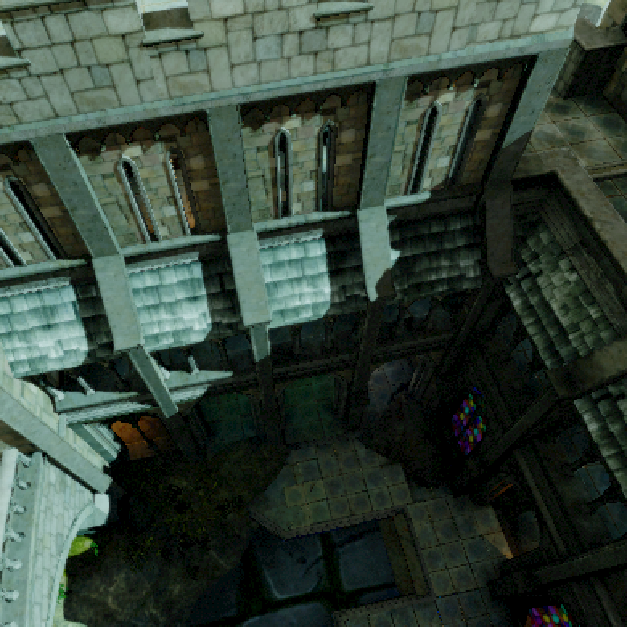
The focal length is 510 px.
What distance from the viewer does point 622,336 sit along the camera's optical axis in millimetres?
11505

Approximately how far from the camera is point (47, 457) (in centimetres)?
1398

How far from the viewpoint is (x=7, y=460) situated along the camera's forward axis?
1245 centimetres

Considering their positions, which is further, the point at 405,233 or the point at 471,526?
the point at 471,526

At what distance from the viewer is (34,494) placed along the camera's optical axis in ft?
42.5

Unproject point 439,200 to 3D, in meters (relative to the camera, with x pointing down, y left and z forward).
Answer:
(-2.81, -3.07, 13.25)

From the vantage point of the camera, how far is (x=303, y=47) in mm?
8923

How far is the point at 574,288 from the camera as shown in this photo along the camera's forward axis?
513 inches

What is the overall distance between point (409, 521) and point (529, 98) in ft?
48.0

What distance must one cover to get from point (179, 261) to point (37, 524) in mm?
7699

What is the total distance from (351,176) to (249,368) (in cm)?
659

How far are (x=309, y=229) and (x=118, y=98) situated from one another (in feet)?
18.3

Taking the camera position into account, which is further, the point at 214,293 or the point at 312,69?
the point at 214,293

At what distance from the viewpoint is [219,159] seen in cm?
1032

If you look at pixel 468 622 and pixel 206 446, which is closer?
pixel 468 622

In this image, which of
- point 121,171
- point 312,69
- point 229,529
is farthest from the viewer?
point 229,529

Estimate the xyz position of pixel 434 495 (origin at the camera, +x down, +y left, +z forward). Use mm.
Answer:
(6988, -4521, 19892)

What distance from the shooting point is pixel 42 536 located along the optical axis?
12996mm

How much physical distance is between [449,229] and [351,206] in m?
2.84

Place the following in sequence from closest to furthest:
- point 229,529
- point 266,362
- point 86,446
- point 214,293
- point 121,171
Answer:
point 121,171 < point 214,293 < point 266,362 < point 86,446 < point 229,529

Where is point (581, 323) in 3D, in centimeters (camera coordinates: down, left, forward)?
(27, -624, 1273)

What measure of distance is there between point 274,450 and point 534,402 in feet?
34.0

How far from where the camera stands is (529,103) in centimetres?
1124
